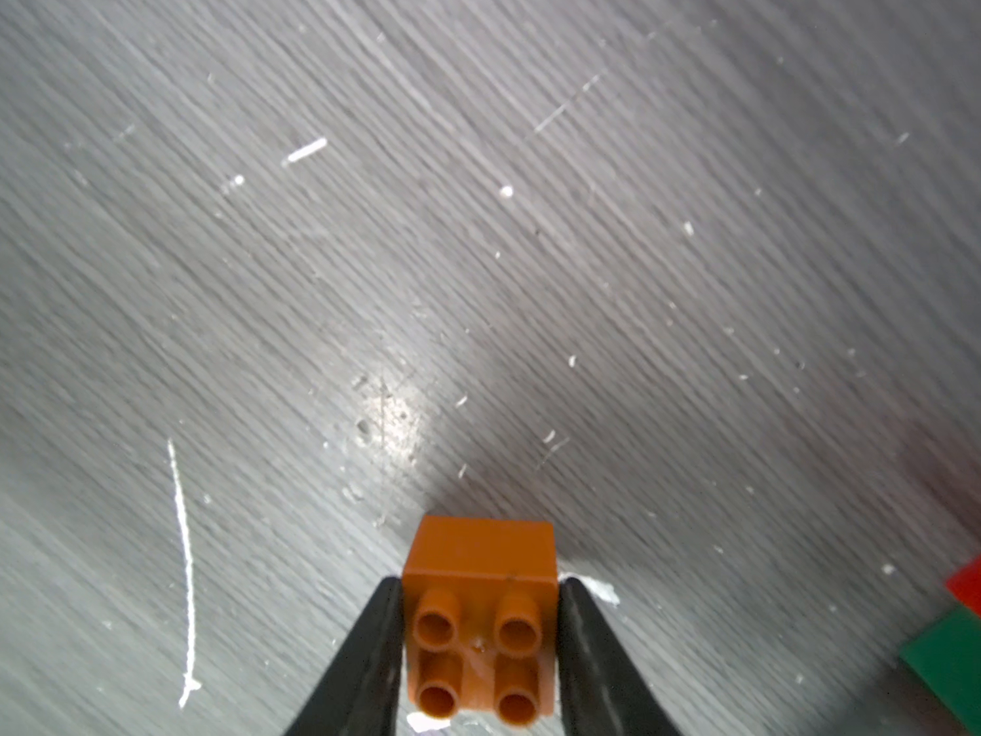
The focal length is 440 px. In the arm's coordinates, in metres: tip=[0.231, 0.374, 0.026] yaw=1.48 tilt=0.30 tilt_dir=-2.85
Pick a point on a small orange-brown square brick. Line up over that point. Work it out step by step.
Small orange-brown square brick: pixel (480, 563)
Spot straight below the gripper: (491, 597)
Error right in the picture ≈ -0.002 m
Error up in the picture ≈ 0.011 m
Picture right, in the arm's axes = (cos(yaw), sin(yaw)) = (cos(1.48), sin(1.48)) = (0.091, 0.996)
Picture up, in the arm's axes = (-sin(yaw), cos(yaw)) = (-0.996, 0.091)
Move = error right × picture right + error up × picture up = -0.002 × (0.091, 0.996) + 0.011 × (-0.996, 0.091) = (-0.011, -0.001) m
New position = tip + move = (0.231, 0.374) + (-0.011, -0.001) = (0.220, 0.373) m
Distance to move = √((-0.011)² + (-0.001)²) = 0.011 m
Lined up before the move (within 0.02 m)? 0.011 < 0.02, so yes
